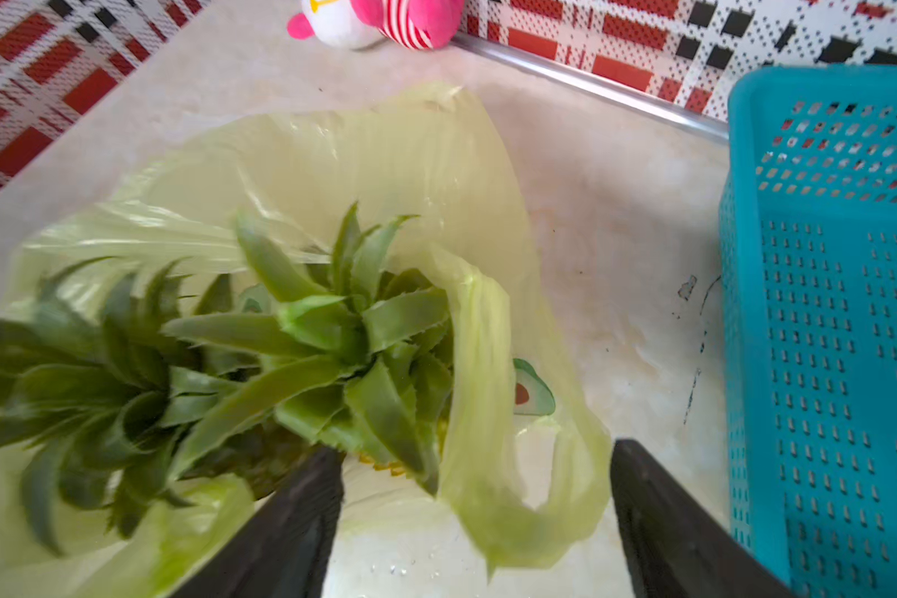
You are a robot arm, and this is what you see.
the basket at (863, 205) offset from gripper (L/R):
right by 13 in
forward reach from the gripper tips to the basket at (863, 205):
9 in
